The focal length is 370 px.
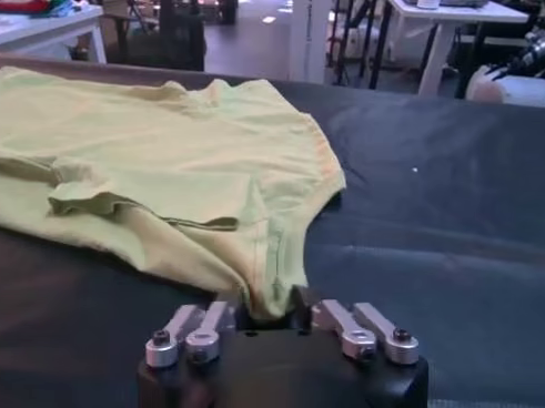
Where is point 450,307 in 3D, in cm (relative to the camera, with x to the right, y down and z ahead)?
(12.2, 7.1, 25.6)

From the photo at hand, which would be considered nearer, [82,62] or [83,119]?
[83,119]

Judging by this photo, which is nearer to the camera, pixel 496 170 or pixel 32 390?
pixel 32 390

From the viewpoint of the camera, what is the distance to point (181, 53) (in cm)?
193.6

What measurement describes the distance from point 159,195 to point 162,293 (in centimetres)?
8.9

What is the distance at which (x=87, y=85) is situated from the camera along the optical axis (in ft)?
1.781

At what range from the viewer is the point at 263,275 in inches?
9.75

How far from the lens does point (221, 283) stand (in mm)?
252

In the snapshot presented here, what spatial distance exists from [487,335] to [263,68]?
3333mm

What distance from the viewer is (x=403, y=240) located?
310 millimetres

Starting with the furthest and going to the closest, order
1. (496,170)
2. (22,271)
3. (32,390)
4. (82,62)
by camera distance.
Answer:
(82,62) > (496,170) > (22,271) > (32,390)

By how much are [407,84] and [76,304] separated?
3203 mm

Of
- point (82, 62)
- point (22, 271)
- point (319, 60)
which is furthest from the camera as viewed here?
point (319, 60)

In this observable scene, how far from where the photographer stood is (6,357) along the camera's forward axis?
20.6 cm

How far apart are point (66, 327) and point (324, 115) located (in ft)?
1.302

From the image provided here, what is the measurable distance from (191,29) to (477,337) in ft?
6.759

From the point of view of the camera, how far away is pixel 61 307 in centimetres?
23.5

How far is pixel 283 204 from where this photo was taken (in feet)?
1.062

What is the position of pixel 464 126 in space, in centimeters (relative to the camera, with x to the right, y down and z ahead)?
(25.2, -10.1, 49.6)

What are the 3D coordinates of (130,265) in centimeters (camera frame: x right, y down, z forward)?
(-10.7, 4.6, 26.7)

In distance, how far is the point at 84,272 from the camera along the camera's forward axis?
0.852 feet

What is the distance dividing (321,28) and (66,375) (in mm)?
1160

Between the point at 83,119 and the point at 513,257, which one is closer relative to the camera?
the point at 513,257
